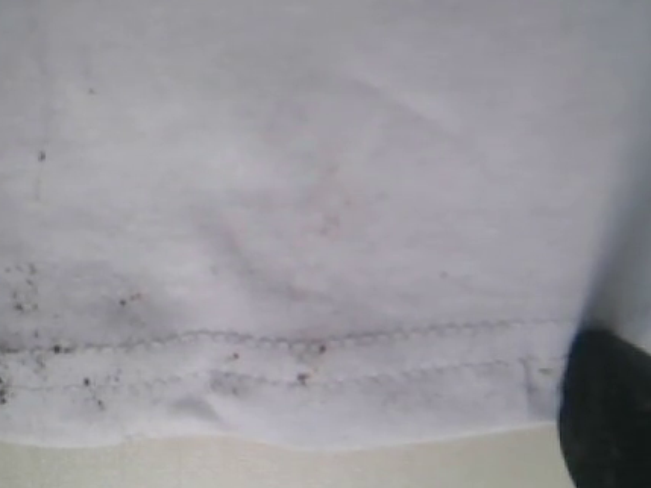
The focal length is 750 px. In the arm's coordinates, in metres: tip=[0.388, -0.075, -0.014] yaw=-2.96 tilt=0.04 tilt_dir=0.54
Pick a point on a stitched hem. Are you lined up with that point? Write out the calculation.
Stitched hem: at (269, 372)
Spot straight below the gripper: (276, 376)
Error right in the image ~ -0.002 m
Error up in the image ~ 0.000 m
Image right, in the arm's axes = (cos(yaw), sin(yaw)) = (cos(-2.96), sin(-2.96)) = (-0.984, -0.181)
Image up, in the arm's axes = (-sin(yaw), cos(yaw)) = (0.181, -0.984)
Move = error right * image right + error up * image up = -0.002 * (-0.984, -0.181) + 0.000 * (0.181, -0.984) = (0.002, 0.000) m
Goal = tip + move = (0.388, -0.075) + (0.002, 0.000) = (0.390, -0.075) m
Distance to move = sqrt(0.002**2 + 0.000**2) = 0.002 m
Lined up (within 0.02 m)? 0.002 < 0.02, so yes
